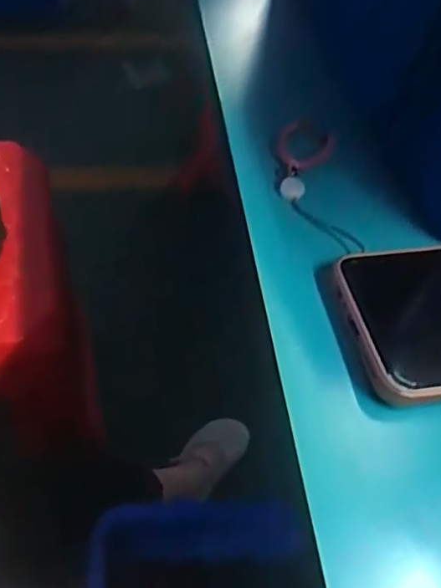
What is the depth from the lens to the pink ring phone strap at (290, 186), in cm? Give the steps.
Edge pixels: (309, 123), (344, 253)
Physical span across the line of sight ≈ 7.6 cm
Span in pixels = √((344 - 309)² + (253 - 123)²) = 135 px
Focal length ≈ 590 px
Depth = focal length · physical span / span in pixels = 590 · 7.6 / 135 = 33.2 cm
